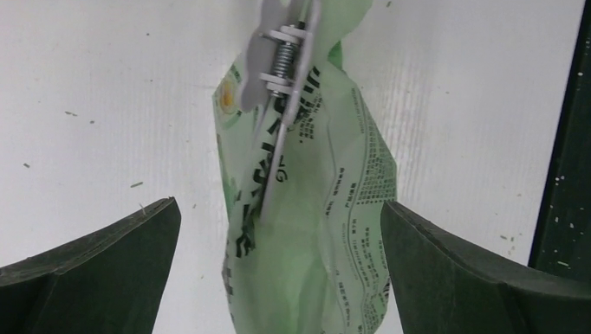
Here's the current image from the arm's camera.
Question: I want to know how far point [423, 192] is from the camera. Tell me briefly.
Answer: The distance between the lens and point [423, 192] is 0.32 meters.

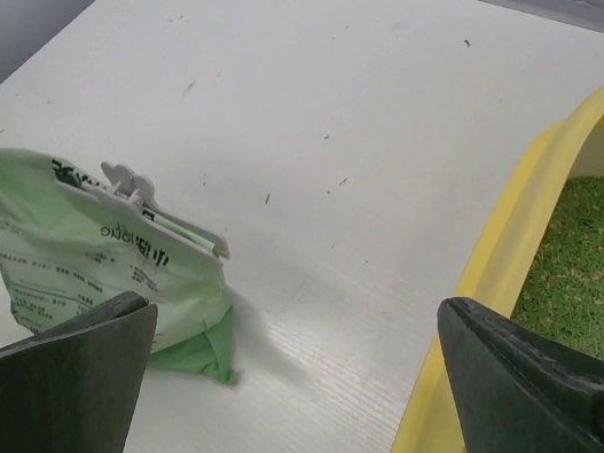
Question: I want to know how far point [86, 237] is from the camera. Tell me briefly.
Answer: The distance between the lens and point [86, 237] is 0.36 meters.

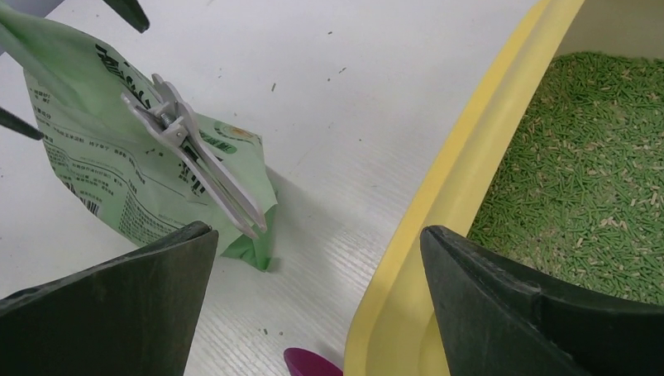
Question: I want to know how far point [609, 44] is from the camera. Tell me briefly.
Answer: The distance between the lens and point [609, 44] is 0.29 meters.

